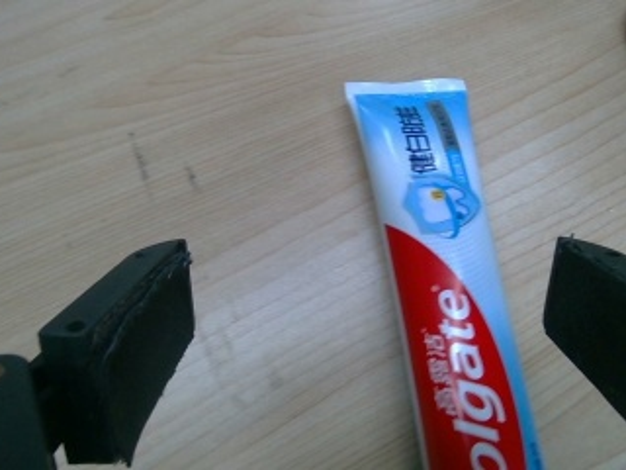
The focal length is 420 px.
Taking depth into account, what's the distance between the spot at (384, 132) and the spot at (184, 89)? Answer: My estimate is 109 millimeters.
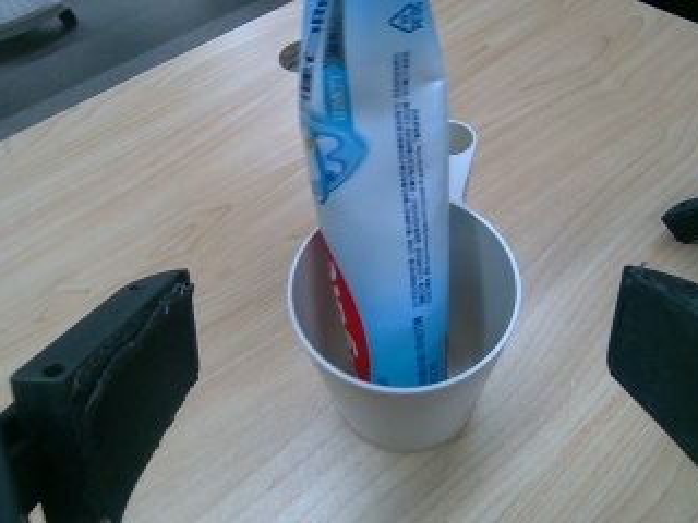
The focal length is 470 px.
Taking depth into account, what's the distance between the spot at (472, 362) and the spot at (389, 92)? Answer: My estimate is 138 millimeters.
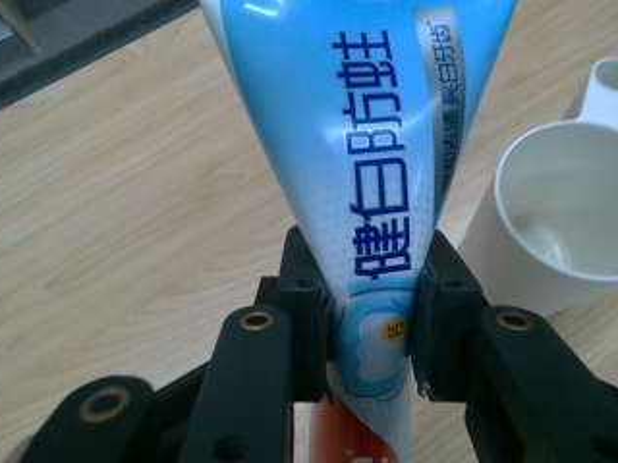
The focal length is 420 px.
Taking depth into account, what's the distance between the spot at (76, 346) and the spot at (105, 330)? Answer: My estimate is 20 millimeters.
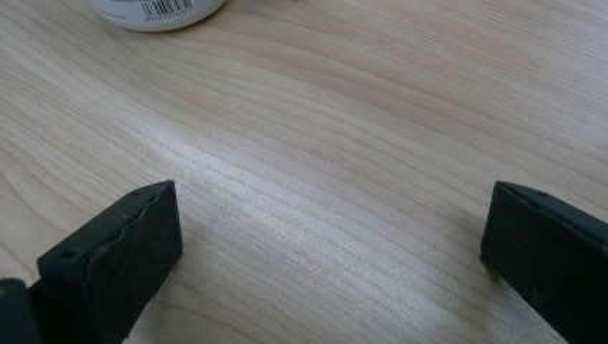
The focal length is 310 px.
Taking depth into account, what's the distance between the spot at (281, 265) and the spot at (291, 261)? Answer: My estimate is 3 millimeters.
